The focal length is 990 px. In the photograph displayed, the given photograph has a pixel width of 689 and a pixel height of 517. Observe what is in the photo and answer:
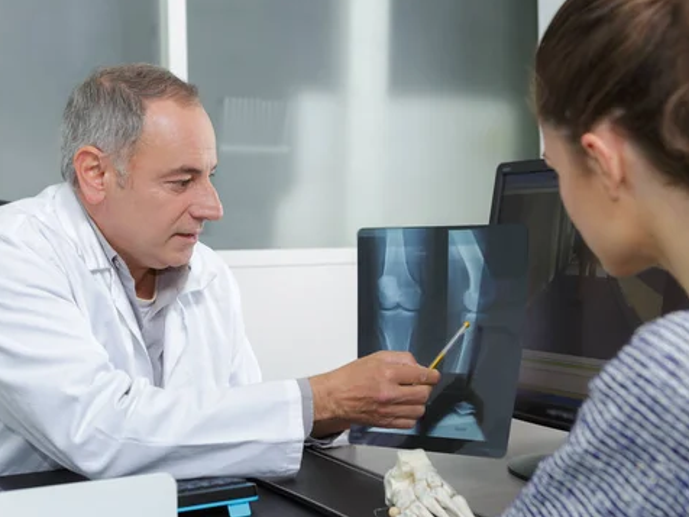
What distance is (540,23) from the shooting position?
3169 mm

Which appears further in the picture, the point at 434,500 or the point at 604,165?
the point at 434,500

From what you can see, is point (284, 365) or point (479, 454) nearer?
point (479, 454)

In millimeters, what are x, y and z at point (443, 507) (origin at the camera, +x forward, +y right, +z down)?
(1005, 101, 252)

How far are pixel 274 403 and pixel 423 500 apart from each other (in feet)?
1.09

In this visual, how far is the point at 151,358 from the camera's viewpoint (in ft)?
5.24

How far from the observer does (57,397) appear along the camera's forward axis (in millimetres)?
1250

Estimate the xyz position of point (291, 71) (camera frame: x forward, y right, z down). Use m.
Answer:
(2.84, -0.15, -0.53)

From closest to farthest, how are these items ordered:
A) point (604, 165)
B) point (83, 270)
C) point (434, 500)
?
point (604, 165)
point (434, 500)
point (83, 270)

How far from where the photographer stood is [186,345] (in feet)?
5.29

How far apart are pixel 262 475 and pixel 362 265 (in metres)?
0.30

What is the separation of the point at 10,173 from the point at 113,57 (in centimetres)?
41

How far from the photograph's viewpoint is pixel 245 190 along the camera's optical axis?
2.76 meters

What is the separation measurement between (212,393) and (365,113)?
179 cm

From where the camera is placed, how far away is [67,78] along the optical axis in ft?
8.33

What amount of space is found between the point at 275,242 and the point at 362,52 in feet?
2.08

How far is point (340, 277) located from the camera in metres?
2.89

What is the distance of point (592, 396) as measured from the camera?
2.05 ft

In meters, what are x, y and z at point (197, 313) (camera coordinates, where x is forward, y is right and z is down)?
(1.66, -0.25, 0.09)

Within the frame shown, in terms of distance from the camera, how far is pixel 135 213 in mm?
1547

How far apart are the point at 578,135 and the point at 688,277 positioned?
128 mm

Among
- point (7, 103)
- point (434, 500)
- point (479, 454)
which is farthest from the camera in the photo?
point (7, 103)

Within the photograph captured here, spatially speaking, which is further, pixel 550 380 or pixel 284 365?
pixel 284 365
